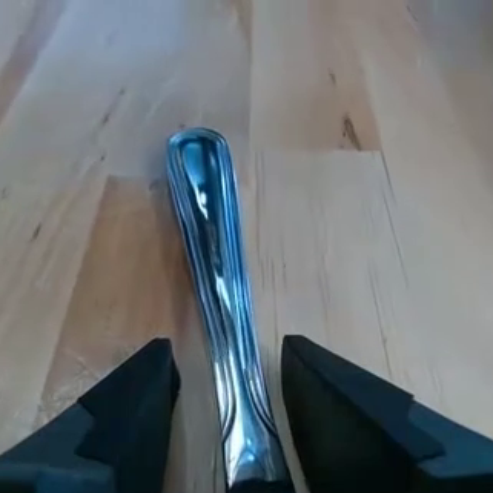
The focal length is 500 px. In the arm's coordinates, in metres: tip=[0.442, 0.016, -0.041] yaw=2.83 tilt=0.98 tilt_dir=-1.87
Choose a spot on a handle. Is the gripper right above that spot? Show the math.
Handle: at (215, 294)
Going straight down, the gripper lands at: (231, 362)
Gap right in the image: about -0.003 m
Gap up in the image: about 0.007 m
Image right, in the arm's axes = (cos(yaw), sin(yaw)) = (cos(2.83), sin(2.83)) = (-0.952, 0.307)
Image up, in the arm's axes = (-sin(yaw), cos(yaw)) = (-0.307, -0.952)
Move = gap right * image right + gap up * image up = -0.003 * (-0.952, 0.307) + 0.007 * (-0.307, -0.952) = (0.001, -0.008) m
Target = tip + move = (0.442, 0.016) + (0.001, -0.008) = (0.443, 0.008) m
Distance to move = sqrt(0.001^2 + (-0.008)^2) = 0.008 m
Lined up (within 0.02 m)? 0.008 < 0.02, so yes
